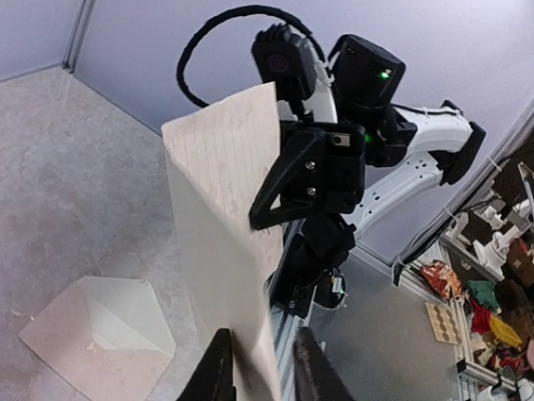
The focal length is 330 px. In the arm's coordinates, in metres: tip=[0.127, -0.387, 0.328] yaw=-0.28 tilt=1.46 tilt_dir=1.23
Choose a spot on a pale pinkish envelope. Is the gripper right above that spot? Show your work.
Pale pinkish envelope: pixel (103, 335)
Where the gripper would land: below the image
Error right in the image ≈ -0.049 m
Error up in the image ≈ 0.132 m
Image right, in the arm's axes = (cos(yaw), sin(yaw)) = (cos(-0.28), sin(-0.28)) = (0.961, -0.276)
Image up, in the arm's axes = (-sin(yaw), cos(yaw)) = (0.276, 0.961)
Move = error right × image right + error up × image up = -0.049 × (0.961, -0.276) + 0.132 × (0.276, 0.961) = (-0.011, 0.140) m
Target = tip + move = (0.127, -0.387) + (-0.011, 0.140) = (0.116, -0.247) m
Length of the move = √((-0.011)² + 0.140²) = 0.140 m
Lined up (within 0.02 m)? 0.140 ≥ 0.02, so no
